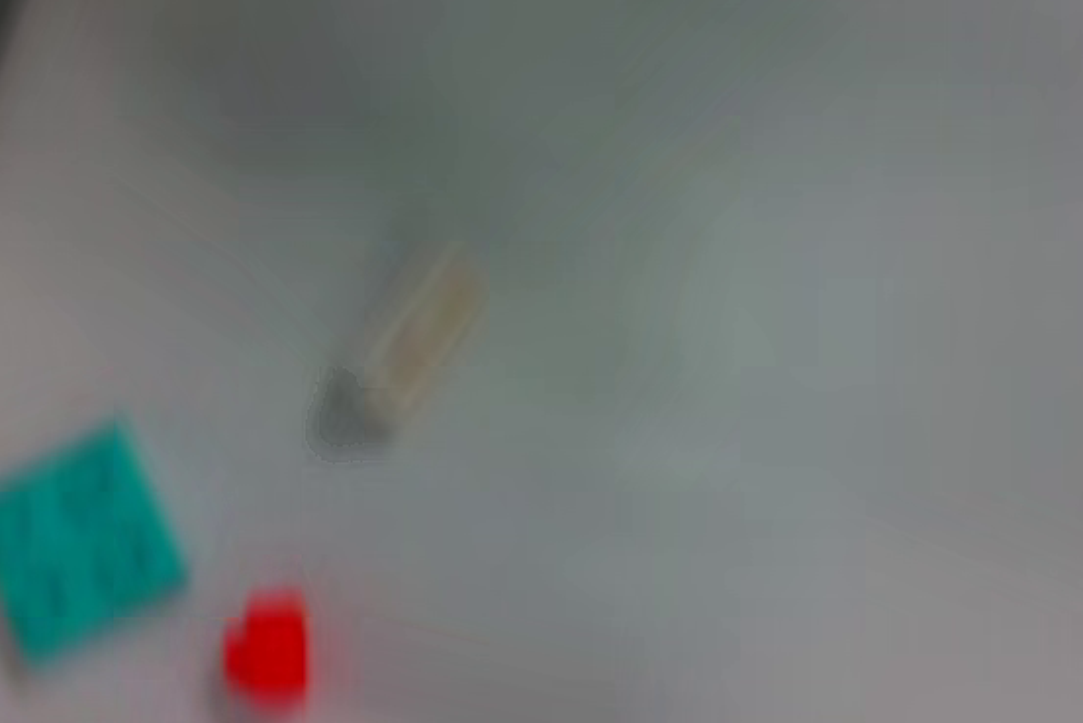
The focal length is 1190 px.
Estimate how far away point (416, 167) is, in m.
0.270
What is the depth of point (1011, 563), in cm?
24.7
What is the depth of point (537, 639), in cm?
23.8
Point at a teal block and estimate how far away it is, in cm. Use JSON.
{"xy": [75, 537], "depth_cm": 23.1}
